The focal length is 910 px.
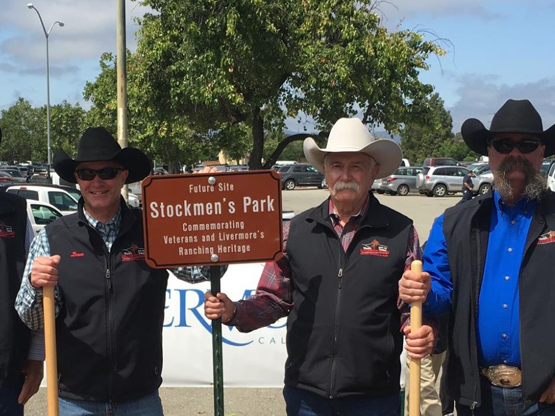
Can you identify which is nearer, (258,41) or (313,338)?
(313,338)

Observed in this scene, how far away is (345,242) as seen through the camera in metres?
3.91

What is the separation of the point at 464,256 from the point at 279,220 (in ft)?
2.50

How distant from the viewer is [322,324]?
12.6 ft

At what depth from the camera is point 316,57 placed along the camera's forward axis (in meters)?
15.9

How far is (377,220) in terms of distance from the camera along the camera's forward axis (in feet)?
12.8

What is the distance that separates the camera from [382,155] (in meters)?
3.99

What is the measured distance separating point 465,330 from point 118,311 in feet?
4.65

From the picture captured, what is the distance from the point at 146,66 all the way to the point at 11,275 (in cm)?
1344

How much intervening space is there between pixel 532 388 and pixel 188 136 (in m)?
16.4

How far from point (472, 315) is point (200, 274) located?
1255 mm

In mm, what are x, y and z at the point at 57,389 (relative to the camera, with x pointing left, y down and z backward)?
(907, 748, -3671)

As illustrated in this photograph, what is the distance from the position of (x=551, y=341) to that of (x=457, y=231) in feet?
1.90

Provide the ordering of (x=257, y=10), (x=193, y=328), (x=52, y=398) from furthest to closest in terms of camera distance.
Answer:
(x=257, y=10) → (x=193, y=328) → (x=52, y=398)

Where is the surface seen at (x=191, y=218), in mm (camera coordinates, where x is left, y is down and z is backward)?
(355, 42, -3770)

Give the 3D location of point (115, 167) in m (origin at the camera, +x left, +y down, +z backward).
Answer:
(0.68, -0.17, -3.84)

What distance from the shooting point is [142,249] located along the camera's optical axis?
3.85 m

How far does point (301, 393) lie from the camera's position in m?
3.93

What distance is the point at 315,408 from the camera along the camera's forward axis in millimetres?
3885

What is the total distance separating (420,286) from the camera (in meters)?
3.59

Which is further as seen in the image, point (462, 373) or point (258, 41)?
point (258, 41)

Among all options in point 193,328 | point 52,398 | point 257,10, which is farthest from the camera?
point 257,10

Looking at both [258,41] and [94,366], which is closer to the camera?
[94,366]
